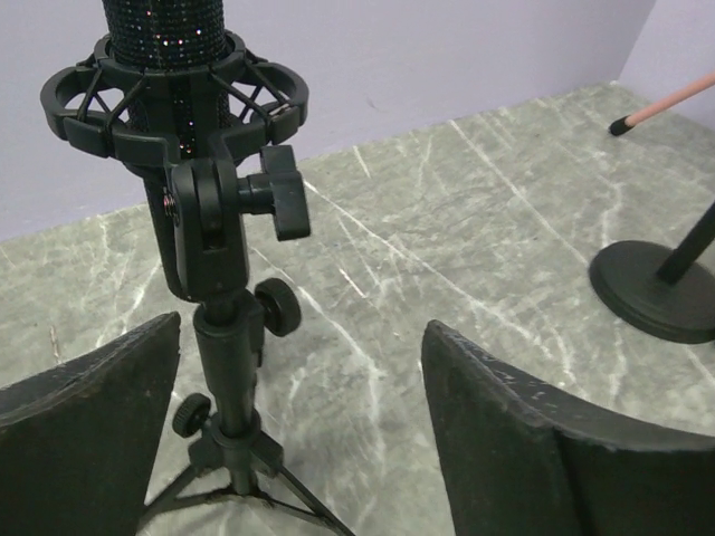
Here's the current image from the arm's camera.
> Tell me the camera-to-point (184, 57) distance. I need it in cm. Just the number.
15.4
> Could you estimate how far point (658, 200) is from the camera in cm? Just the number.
54.7
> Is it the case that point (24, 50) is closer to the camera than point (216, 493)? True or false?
false
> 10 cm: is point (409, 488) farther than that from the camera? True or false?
true
